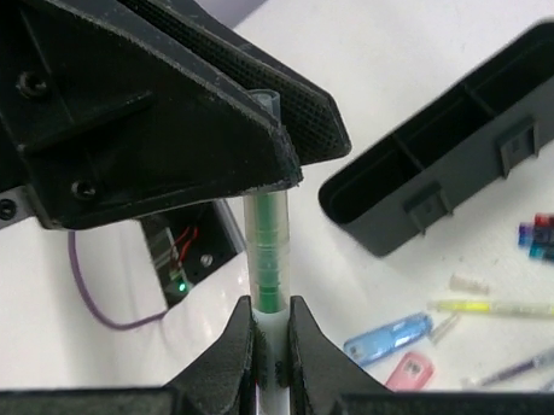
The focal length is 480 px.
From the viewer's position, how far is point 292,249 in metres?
0.528

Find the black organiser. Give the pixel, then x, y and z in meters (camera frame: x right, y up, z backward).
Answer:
(465, 142), at (0.147, 0.050, -0.373)

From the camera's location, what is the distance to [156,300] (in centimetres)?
59.0

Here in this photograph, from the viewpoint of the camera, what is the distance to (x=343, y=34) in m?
0.617

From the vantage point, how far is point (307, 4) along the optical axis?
2.199 feet

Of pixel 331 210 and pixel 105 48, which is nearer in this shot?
pixel 105 48

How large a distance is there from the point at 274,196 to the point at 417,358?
357mm

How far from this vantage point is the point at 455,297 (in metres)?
0.424

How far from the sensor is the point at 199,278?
1.845ft

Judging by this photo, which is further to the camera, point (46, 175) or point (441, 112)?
point (441, 112)

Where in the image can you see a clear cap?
(269, 240)

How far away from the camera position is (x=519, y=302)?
0.398 metres

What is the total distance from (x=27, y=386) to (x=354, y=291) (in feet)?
1.577

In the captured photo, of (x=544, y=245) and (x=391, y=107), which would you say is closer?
(x=544, y=245)

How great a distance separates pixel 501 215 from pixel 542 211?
34 millimetres

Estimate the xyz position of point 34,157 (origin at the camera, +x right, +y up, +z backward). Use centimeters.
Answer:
(-6.2, 1.3, -12.2)

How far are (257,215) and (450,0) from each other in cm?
55.0

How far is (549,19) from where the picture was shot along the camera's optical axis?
0.376m

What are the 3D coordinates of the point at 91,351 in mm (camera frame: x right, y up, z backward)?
(-241, -187, -605)
